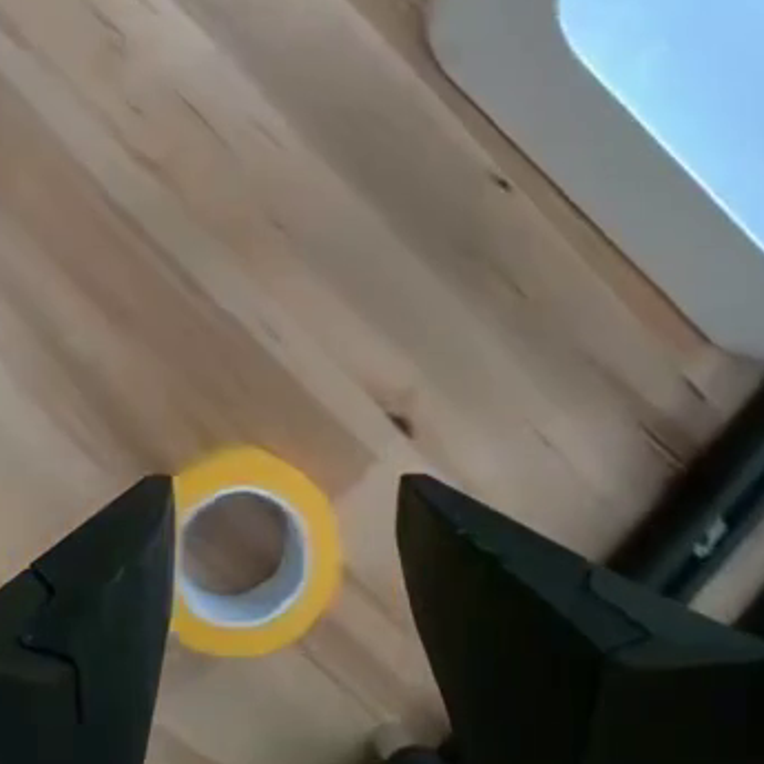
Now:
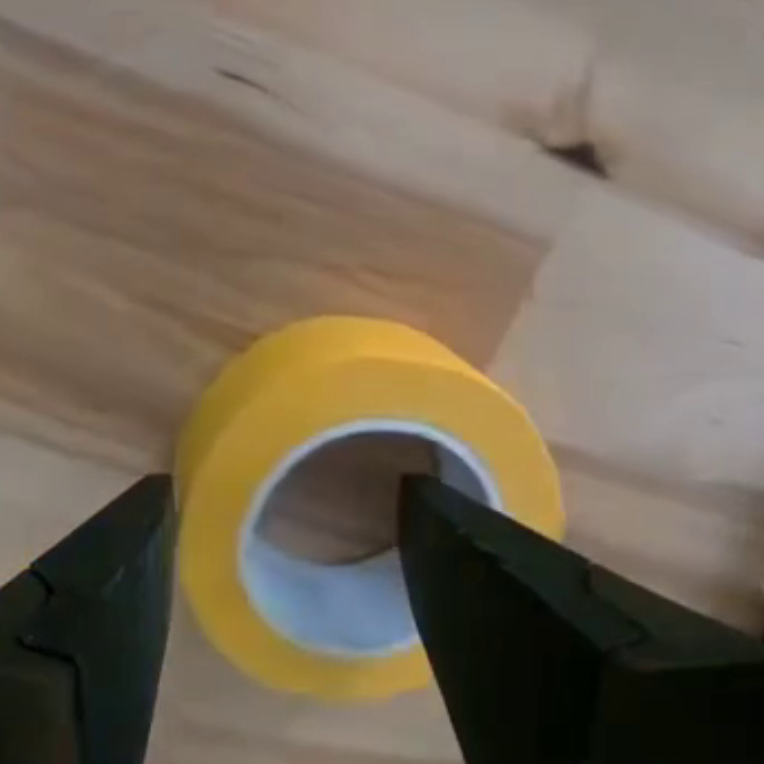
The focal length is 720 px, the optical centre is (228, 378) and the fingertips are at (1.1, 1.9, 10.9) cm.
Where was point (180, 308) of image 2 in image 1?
[192, 417]
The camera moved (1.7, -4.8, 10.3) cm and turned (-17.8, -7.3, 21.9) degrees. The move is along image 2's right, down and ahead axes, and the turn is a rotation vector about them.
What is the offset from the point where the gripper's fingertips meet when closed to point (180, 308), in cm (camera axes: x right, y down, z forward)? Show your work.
Same point in image 1: (192, 417)
Lens distortion: small
Corrected for the turn = (192, 417) rotated by (17.8, 7.3, -21.9) degrees = (257, 188)
Parallax in y = 188 − 308 = -120 px
Pixels from centre = 188 − 378 = -190 px
Depth = (focal length × move down − pixels from centre × move ahead) ÷ parallax = (720 × (-4.8) − (-190) × 10.3) ÷ (-120) = (-3456 − (-1957)) ÷ (-120) = -1499 ÷ (-120) = 12.5 cm
Right of the camera = (x − centre x) × depth ÷ focal length = (180 − 228) × 12.5 ÷ 720 = -0.8 cm
Down from the camera = (y − centre y) × depth ÷ focal length = (308 − 378) × 12.5 ÷ 720 = -1.2 cm
Offset = (right, down, depth) − fingertips = (-0.8, -1.2, 12.5) − (1.1, 1.9, 10.9) = (-1.9, -3.1, 1.6) cm
Between the fingers? no
